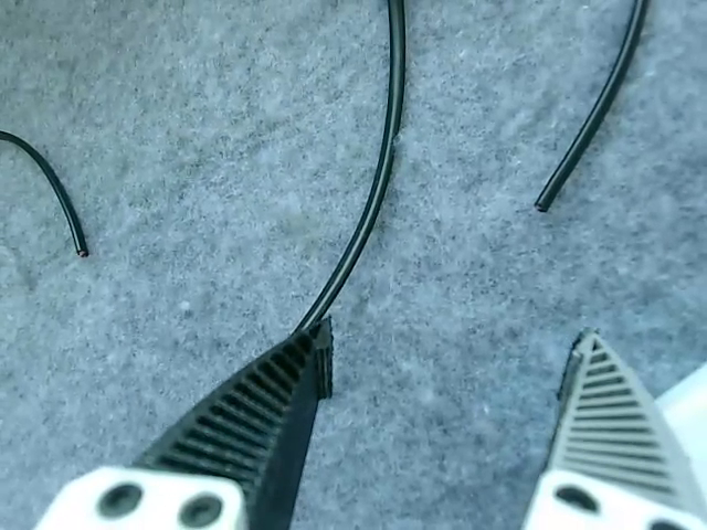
Q1. Estimate the distance from the camera to the spot at 359,53.
[A] 166 millimeters [B] 105 millimeters
A1. [A]

Q2. Who is nearer to the camera, the spot at 439,225 or the spot at 182,77?
[A] the spot at 182,77 [B] the spot at 439,225
A2. [B]

Q3. If I'm looking through this camera, how far away is the spot at 335,126?
[A] 306 millimeters [B] 166 millimeters [C] 1048 millimeters [D] 567 millimeters
A3. [B]

Q4. From this vantage point, how far off is the spot at 630,72?
[A] 245 millimeters [B] 135 millimeters
A4. [B]

